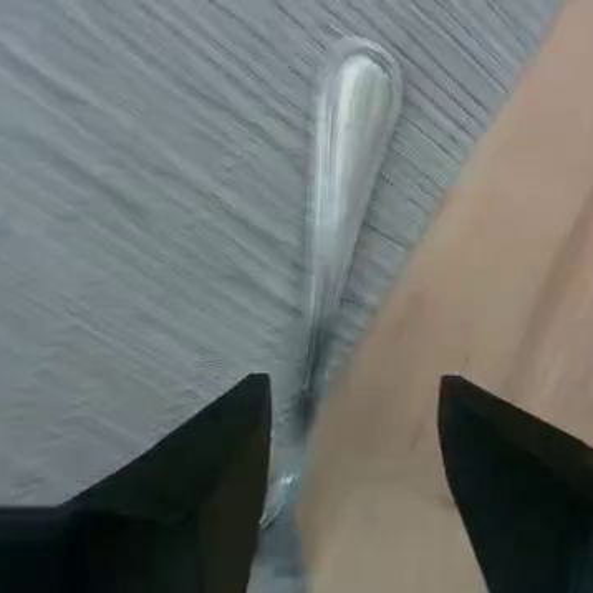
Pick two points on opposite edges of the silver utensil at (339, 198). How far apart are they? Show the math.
Physical span ~ 9.1 cm
Endpoints: (302, 398), (369, 42)
Span in the image = sqrt((369 - 302)**2 + (398 - 42)**2) = 362 px
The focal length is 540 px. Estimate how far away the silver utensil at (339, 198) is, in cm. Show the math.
Depth = focal length * physical span / span in the image = 540 * 9.1 / 362 = 13.6 cm
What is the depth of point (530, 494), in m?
0.068
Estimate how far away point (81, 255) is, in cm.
11.8
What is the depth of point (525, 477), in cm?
6.9
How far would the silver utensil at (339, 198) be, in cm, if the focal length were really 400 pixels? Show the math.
Depth = focal length * physical span / span in the image = 400 * 9.1 / 362 = 10.1 cm
